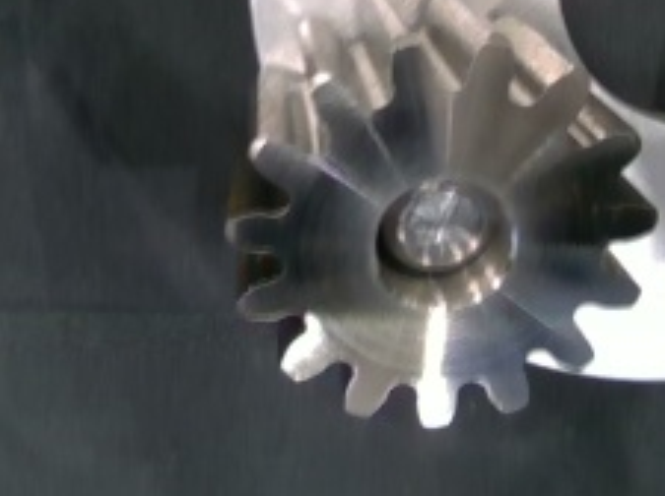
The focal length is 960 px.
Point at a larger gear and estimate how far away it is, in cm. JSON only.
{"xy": [444, 155], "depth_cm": 10.9}
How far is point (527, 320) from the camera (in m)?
0.12
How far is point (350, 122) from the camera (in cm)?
10.9
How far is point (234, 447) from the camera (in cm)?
16.2
